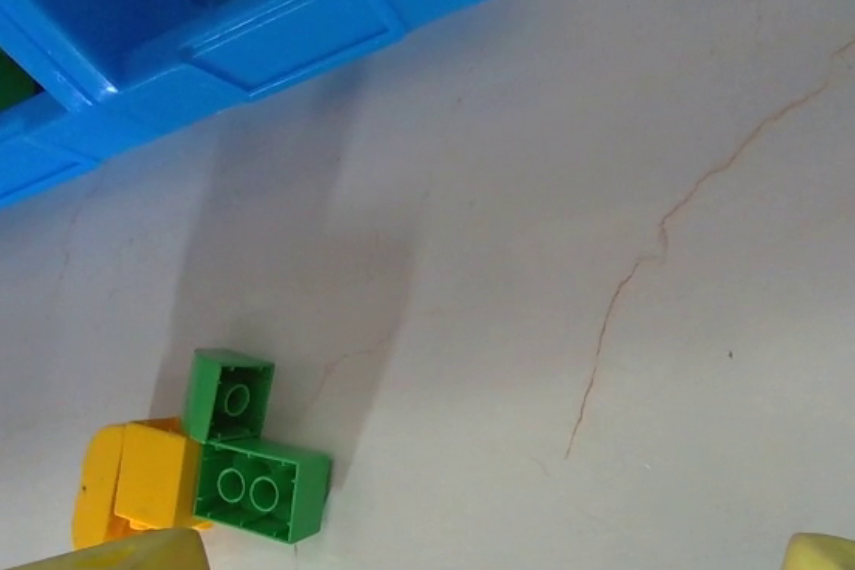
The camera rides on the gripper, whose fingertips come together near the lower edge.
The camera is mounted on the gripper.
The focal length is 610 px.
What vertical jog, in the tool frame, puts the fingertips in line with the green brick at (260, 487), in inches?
down: 3.2 in

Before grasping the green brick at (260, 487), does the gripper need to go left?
yes

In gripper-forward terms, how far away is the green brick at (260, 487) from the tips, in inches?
4.5 in

